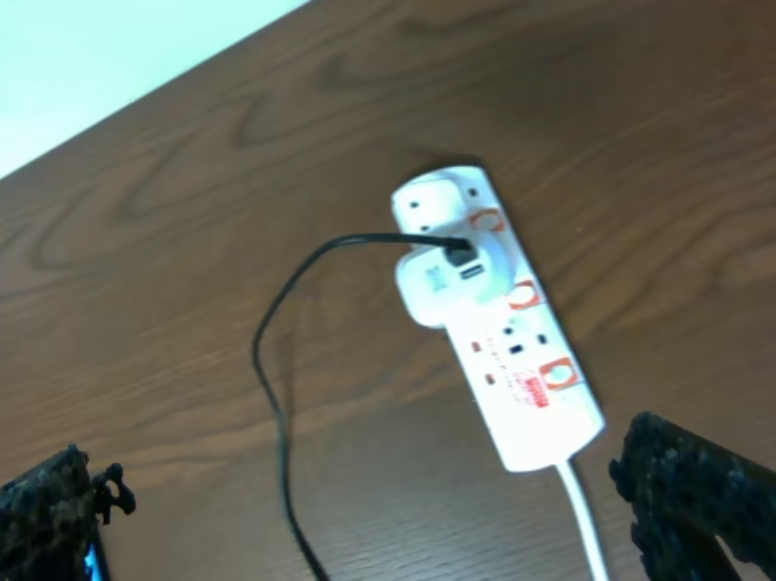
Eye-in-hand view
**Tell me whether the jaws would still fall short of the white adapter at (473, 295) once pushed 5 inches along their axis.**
yes

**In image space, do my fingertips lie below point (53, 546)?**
no

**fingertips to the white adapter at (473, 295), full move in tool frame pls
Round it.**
right 8 centimeters, down 7 centimeters, forward 22 centimeters

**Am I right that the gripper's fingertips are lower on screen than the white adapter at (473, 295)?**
yes

